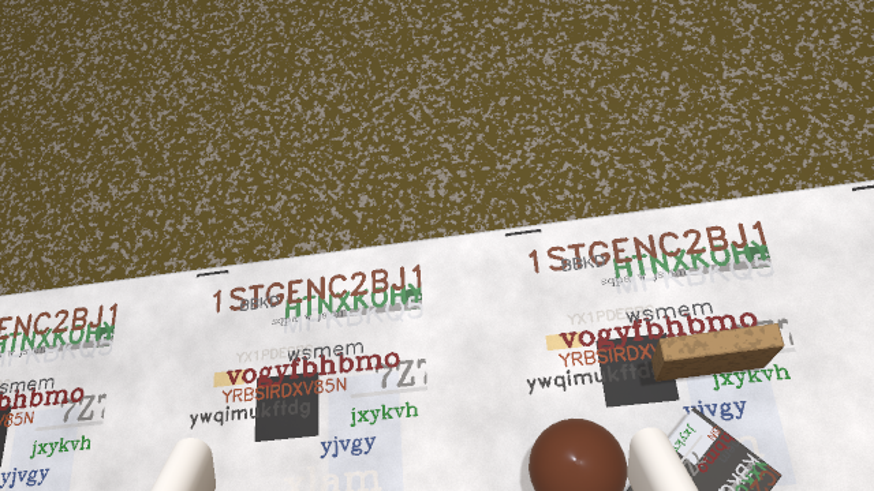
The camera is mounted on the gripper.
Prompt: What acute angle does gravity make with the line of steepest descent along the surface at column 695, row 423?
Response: 90°

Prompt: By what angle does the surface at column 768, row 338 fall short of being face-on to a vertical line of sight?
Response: 1°

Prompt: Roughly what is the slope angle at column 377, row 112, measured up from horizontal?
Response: 0°

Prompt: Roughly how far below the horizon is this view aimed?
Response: 64°

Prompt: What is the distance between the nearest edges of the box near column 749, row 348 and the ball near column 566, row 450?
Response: 49 mm

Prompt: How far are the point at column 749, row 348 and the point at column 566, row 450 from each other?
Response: 119 mm

